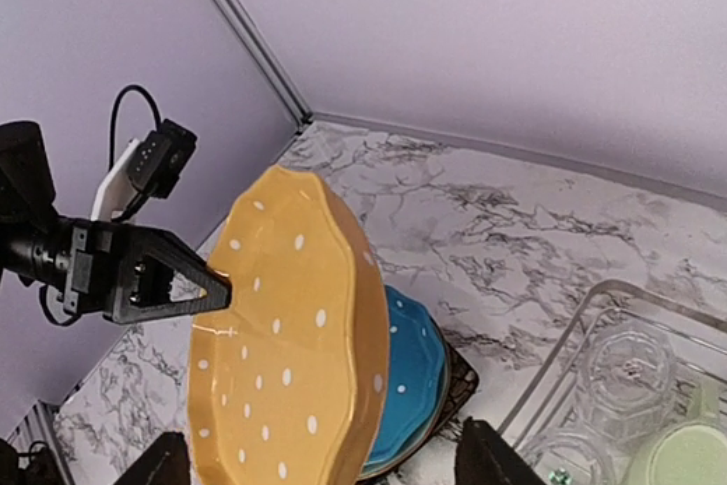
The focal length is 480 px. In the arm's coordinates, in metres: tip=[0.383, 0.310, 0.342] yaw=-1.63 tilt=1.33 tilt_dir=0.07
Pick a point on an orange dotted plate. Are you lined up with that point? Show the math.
Orange dotted plate: pixel (288, 365)
Spot straight below the gripper: below the image
Gap right in the image ≈ -0.059 m
Gap up in the image ≈ 0.078 m
Image right, in the arm's axes = (cos(yaw), sin(yaw)) = (cos(-1.63), sin(-1.63)) = (-0.059, -0.998)
Image up, in the arm's axes = (-sin(yaw), cos(yaw)) = (0.998, -0.059)
Move = gap right * image right + gap up * image up = -0.059 * (-0.059, -0.998) + 0.078 * (0.998, -0.059) = (0.081, 0.054) m
Goal = tip + move = (0.383, 0.310) + (0.081, 0.054) = (0.464, 0.364) m
Length of the move = sqrt(0.081^2 + 0.054^2) = 0.097 m
Lined up (within 0.02 m)? 0.097 >= 0.02, so no
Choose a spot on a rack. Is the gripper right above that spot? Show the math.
Rack: pixel (717, 348)
Spot straight below the gripper: below the image
Gap right in the image ≈ 0.215 m
Gap up in the image ≈ 0.105 m
Image right, in the arm's axes = (cos(yaw), sin(yaw)) = (cos(-1.63), sin(-1.63)) = (-0.059, -0.998)
Image up, in the arm's axes = (-sin(yaw), cos(yaw)) = (0.998, -0.059)
Move = gap right * image right + gap up * image up = 0.215 * (-0.059, -0.998) + 0.105 * (0.998, -0.059) = (0.092, -0.221) m
Goal = tip + move = (0.383, 0.310) + (0.092, -0.221) = (0.475, 0.089) m
Length of the move = sqrt(0.092^2 + (-0.221)^2) = 0.239 m
Lined up (within 0.02 m)? 0.239 >= 0.02, so no
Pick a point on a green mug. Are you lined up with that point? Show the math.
Green mug: pixel (682, 477)
Spot straight below the gripper: below the image
Gap right in the image ≈ 0.114 m
Gap up in the image ≈ -0.001 m
Image right, in the arm's axes = (cos(yaw), sin(yaw)) = (cos(-1.63), sin(-1.63)) = (-0.059, -0.998)
Image up, in the arm's axes = (-sin(yaw), cos(yaw)) = (0.998, -0.059)
Move = gap right * image right + gap up * image up = 0.114 * (-0.059, -0.998) + (-0.001) * (0.998, -0.059) = (-0.008, -0.114) m
Goal = tip + move = (0.383, 0.310) + (-0.008, -0.114) = (0.375, 0.196) m
Length of the move = sqrt((-0.008)^2 + (-0.114)^2) = 0.114 m
Lined up (within 0.02 m)? 0.114 >= 0.02, so no
